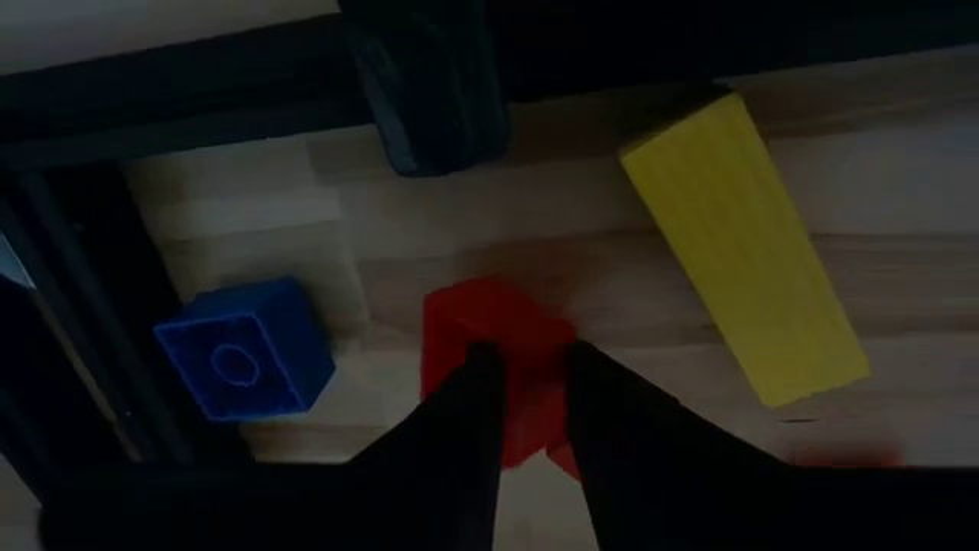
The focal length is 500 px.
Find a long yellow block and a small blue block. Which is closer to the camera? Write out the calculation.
Long yellow block: at (744, 244), depth ≈ 10.0 cm
Small blue block: at (242, 365), depth ≈ 12.9 cm
Compare the depths: 10.0 < 12.9
Closer: long yellow block
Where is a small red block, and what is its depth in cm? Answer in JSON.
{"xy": [528, 325], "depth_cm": 12.0}
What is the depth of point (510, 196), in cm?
11.8
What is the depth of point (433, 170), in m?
0.09
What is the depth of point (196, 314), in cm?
12.3
